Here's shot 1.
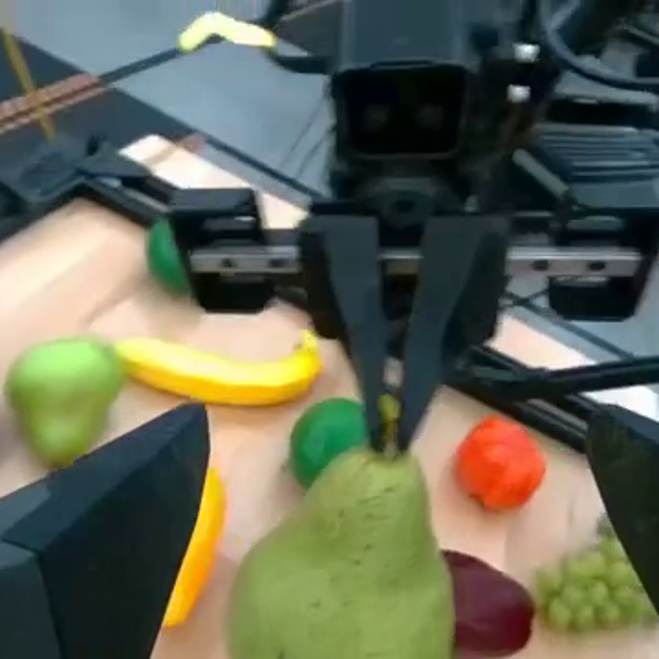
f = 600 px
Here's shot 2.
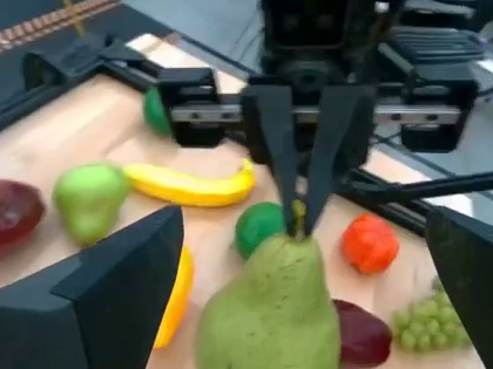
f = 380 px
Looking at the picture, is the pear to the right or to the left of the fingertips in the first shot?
Left.
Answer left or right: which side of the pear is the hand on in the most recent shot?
Right.
